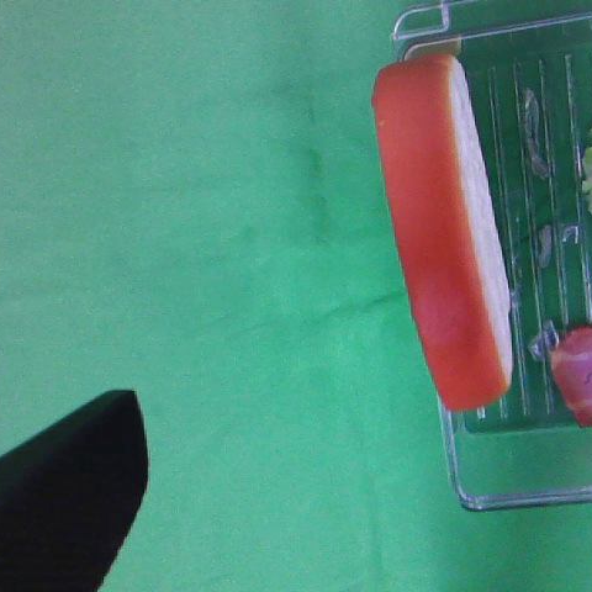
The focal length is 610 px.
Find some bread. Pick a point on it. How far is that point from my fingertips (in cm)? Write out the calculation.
Where the fingertips would meet: pixel (385, 428), depth ≈ 12.1 cm
Bread: pixel (431, 153), depth ≈ 14.4 cm
Forward = object depth − fingertip depth = 14.4 − 12.1 = 2.3 cm
Right of the fingertips ≈ 1.1 cm
Down from the fingertips ≈ -5.9 cm
Total distance = √(forward² + right² + down²) = √(2.3² + 1.1² + (-5.9)²) = 6.4 cm
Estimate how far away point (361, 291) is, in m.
0.294
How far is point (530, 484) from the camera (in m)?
0.308
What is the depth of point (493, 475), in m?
0.308
